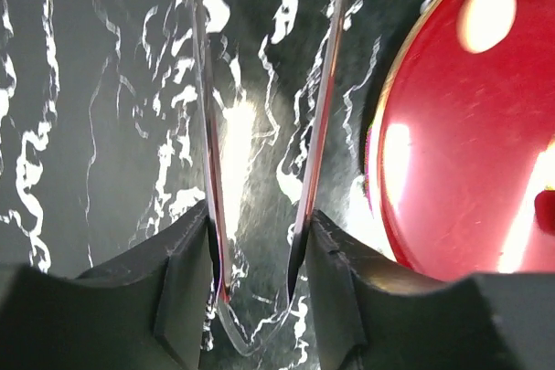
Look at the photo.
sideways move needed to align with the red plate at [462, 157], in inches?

5.3 in to the right, approximately.

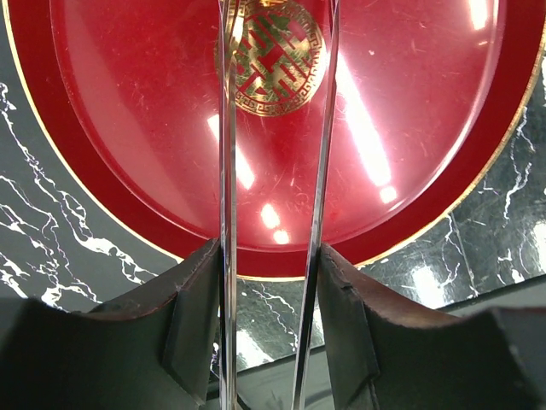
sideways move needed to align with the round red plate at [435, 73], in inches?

4.0 in to the right, approximately.

